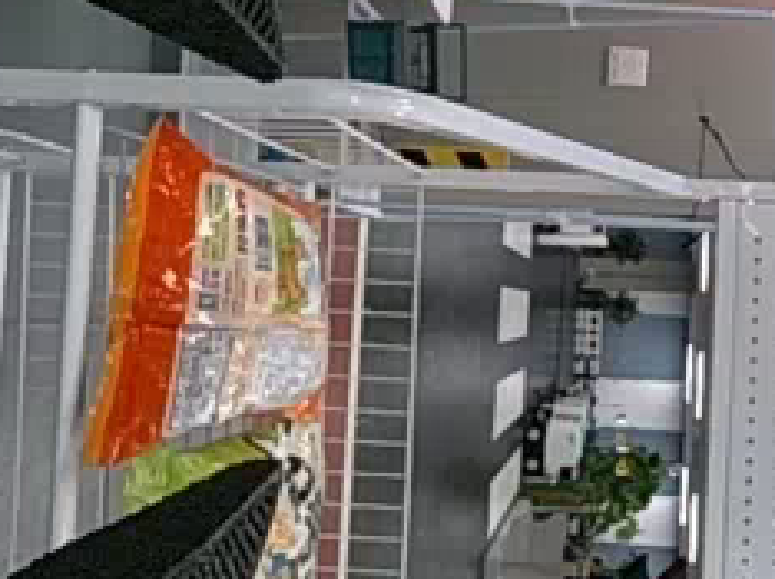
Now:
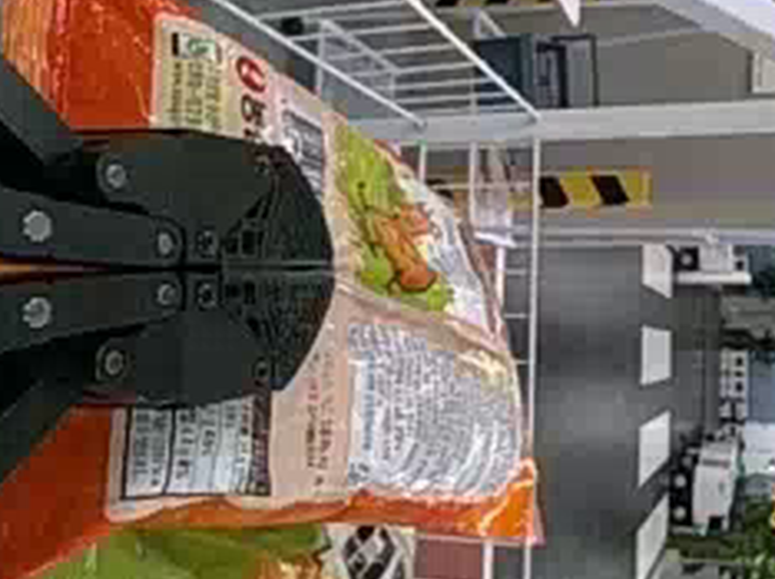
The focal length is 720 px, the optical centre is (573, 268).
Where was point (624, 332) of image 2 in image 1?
[485, 292]
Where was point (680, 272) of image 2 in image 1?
[540, 234]
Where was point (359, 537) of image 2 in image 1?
[292, 469]
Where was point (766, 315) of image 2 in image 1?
[621, 277]
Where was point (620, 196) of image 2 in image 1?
[481, 164]
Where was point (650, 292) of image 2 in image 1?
[511, 253]
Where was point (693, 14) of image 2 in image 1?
[526, 154]
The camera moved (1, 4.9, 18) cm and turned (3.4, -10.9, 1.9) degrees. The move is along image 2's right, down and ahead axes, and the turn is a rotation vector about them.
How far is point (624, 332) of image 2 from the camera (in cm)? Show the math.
Same point in image 1: (485, 292)
Lens distortion: small
With the camera's turn undone = (485, 292) rotated by (-3.4, 10.9, -1.9) degrees = (624, 335)
Parallax in y = 335 - 332 = 3 px, too small to triangulate
Estimated depth ≈ 613.2 cm
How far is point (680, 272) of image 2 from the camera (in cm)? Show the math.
Same point in image 1: (540, 234)
Lens distortion: small
With the camera's turn undone = (540, 234) rotated by (-3.4, 10.9, -1.9) degrees = (677, 276)
Parallax in y = 276 - 272 = 4 px, too small to triangulate
Estimated depth ≈ 840.4 cm
